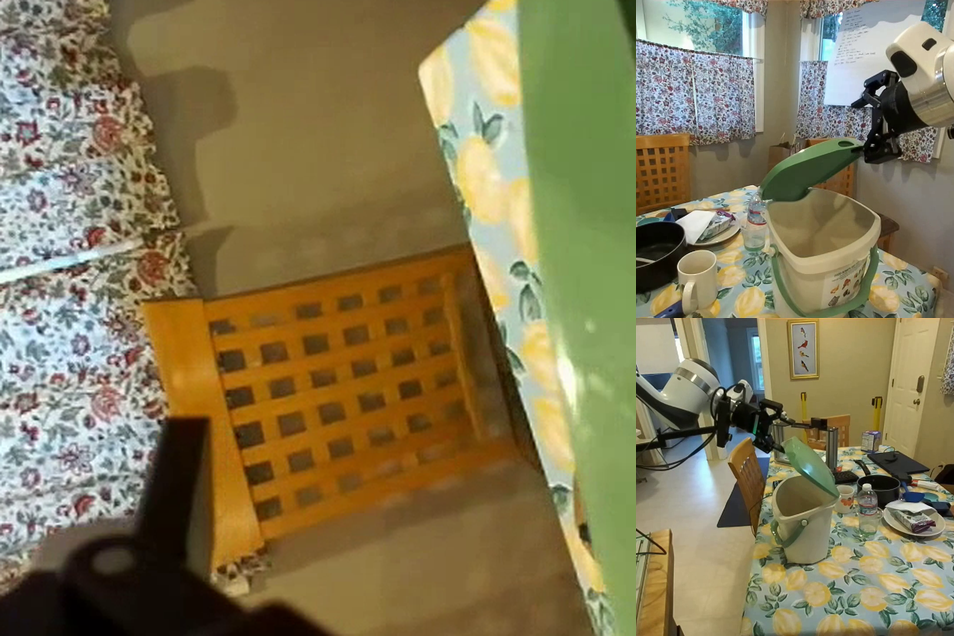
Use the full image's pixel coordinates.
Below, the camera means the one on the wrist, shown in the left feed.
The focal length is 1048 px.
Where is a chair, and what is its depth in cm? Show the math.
Location: (200, 366)
Edge pixels: (307, 282), (370, 506)
Span in the image = sqrt((370 - 307)**2 + (506 - 282)**2) = 233 px
Real span ~ 37.4 cm
Distance = focal length * real span / span in the image = 1048 * 37.4 / 233 = 168.2 cm
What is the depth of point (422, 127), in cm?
197.2
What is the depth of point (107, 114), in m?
1.746
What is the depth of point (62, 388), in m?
1.686
